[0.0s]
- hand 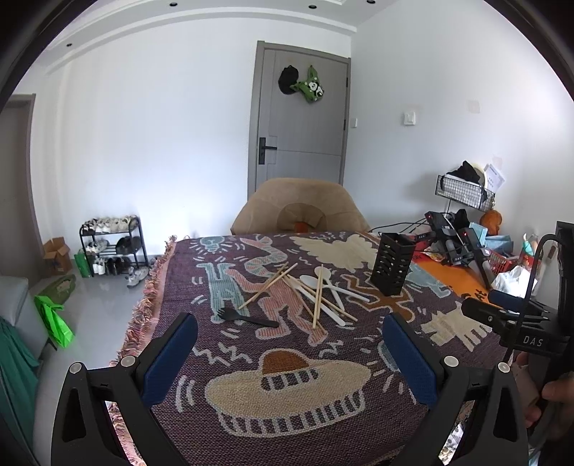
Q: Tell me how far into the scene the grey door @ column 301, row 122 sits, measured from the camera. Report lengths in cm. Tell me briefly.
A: Its depth is about 168.3 cm.
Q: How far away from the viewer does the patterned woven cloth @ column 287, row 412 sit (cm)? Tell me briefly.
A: I'd say 21.6 cm.
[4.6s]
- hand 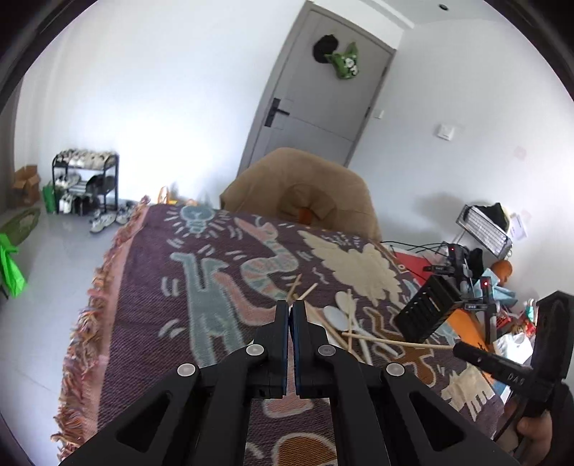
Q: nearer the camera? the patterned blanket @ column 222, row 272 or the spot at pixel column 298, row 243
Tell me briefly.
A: The patterned blanket @ column 222, row 272 is closest.
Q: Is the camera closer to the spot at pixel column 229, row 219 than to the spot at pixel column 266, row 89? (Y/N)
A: Y
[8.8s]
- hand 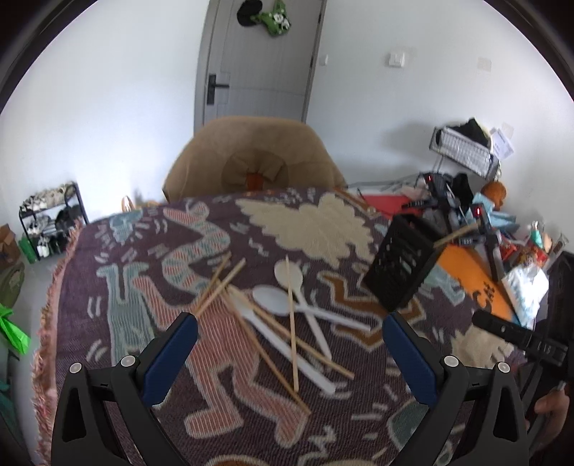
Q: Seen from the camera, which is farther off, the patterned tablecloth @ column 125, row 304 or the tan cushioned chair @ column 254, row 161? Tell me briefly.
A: That's the tan cushioned chair.
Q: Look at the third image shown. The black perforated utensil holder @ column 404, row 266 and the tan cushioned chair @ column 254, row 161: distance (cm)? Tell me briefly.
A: Straight line: 56.7 cm.
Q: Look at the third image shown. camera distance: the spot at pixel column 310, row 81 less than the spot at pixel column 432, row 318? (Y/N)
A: N
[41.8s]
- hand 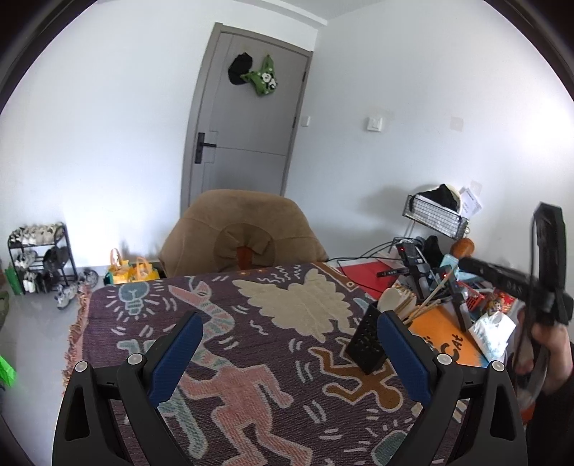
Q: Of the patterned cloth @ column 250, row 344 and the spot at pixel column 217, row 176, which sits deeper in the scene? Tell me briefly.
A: The spot at pixel column 217, row 176 is the more distant one.
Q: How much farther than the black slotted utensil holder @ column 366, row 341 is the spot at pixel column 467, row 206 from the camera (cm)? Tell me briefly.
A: It's 31.9 cm deeper.
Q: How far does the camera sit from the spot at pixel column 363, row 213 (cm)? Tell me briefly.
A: I'd say 118.8 cm.
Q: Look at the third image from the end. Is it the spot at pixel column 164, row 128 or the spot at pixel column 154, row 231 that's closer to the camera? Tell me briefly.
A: The spot at pixel column 154, row 231 is nearer.
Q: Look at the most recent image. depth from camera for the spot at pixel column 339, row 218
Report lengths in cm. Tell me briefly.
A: It's 136.4 cm away.
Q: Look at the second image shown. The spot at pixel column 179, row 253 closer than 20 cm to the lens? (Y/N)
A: N
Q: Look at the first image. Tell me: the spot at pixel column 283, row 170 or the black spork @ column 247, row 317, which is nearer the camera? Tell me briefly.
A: Looks like the black spork @ column 247, row 317.
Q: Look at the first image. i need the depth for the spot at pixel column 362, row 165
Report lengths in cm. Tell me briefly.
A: The depth is 165.0 cm.
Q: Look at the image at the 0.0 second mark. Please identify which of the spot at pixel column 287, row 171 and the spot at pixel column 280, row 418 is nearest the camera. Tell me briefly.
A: It looks like the spot at pixel column 280, row 418 is nearer.
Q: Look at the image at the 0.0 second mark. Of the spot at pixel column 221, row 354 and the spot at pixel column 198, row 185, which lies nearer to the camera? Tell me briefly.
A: The spot at pixel column 221, row 354 is nearer the lens.
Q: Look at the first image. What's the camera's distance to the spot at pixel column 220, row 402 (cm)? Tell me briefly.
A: Somewhere near 22.0 cm.
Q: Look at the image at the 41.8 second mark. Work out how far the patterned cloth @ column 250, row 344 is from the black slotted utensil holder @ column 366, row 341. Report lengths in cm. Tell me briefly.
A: I get 20.6 cm.
